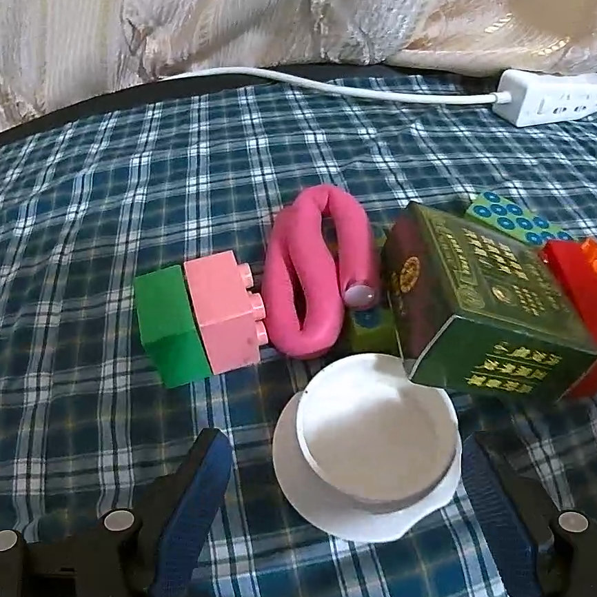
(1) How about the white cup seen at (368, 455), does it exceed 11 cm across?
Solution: no
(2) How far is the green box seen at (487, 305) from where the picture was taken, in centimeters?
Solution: 12.0 cm
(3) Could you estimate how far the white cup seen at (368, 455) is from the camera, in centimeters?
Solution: 11.5 cm
